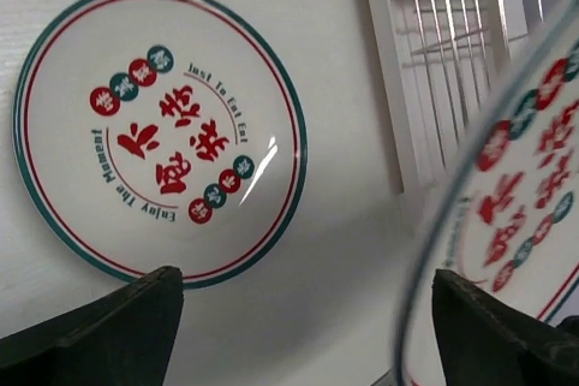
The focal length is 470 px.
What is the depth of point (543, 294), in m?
0.253
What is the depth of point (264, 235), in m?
0.358
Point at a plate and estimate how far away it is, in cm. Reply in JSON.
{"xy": [160, 131], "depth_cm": 31.5}
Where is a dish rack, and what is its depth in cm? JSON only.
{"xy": [448, 22], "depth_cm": 51.5}
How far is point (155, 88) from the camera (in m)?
0.311
